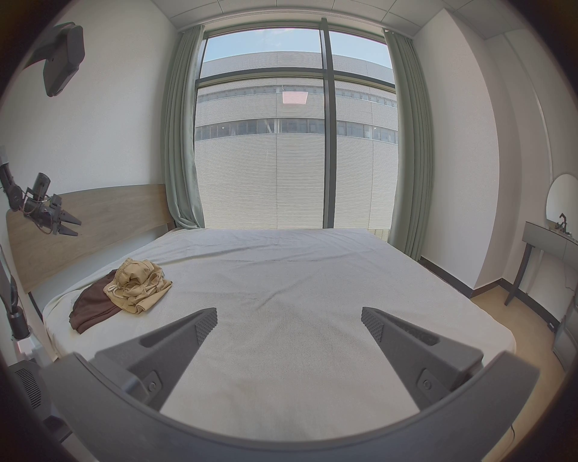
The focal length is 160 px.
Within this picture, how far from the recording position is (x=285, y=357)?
311 millimetres

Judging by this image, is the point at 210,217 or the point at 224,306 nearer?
the point at 224,306

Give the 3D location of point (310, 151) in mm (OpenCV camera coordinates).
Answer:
(212, -795, 1437)

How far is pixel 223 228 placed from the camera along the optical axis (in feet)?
5.242

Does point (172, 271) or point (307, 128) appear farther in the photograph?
point (307, 128)

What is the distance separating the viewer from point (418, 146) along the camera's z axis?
1.174 meters

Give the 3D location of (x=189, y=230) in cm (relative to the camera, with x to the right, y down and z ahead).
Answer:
(-99.6, -1.0, 140.1)

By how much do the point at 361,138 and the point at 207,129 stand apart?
1.565 meters

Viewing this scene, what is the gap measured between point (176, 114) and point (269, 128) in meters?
0.948

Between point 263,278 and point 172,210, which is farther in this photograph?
point 172,210

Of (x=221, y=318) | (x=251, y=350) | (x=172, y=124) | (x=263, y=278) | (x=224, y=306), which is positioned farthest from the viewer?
(x=172, y=124)

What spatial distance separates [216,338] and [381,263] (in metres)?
0.818

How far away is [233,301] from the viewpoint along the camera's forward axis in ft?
1.671

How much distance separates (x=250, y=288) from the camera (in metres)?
0.584

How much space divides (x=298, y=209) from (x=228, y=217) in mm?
738

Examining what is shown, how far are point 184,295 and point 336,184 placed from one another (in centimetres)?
145.3

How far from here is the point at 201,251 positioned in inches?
36.24

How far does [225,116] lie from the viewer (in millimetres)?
1297

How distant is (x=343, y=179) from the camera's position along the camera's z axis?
56.26 inches

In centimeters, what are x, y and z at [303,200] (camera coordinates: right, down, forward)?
(14.6, -30.9, 156.2)

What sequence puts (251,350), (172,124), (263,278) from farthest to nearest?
(172,124)
(263,278)
(251,350)

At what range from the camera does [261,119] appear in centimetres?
133.3

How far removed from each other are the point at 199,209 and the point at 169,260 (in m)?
0.828
